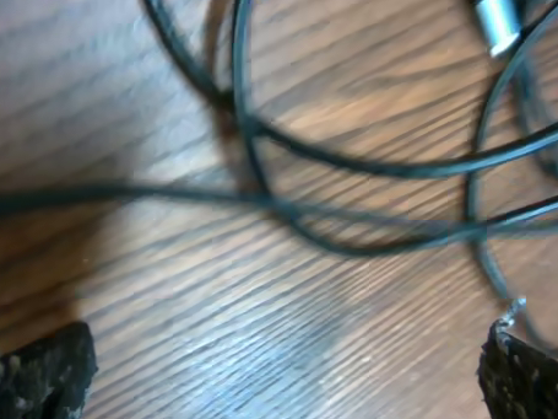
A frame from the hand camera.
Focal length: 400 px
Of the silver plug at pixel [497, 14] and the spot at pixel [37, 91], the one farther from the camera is the silver plug at pixel [497, 14].
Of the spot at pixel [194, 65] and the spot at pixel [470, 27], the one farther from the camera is the spot at pixel [470, 27].
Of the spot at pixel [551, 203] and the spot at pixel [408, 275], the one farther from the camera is the spot at pixel [551, 203].
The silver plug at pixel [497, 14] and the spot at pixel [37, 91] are 6 inches apart.
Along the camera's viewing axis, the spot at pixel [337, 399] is 6 inches out.
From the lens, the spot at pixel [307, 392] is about 6 inches away.
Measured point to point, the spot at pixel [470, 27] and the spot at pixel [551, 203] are 4 inches apart.
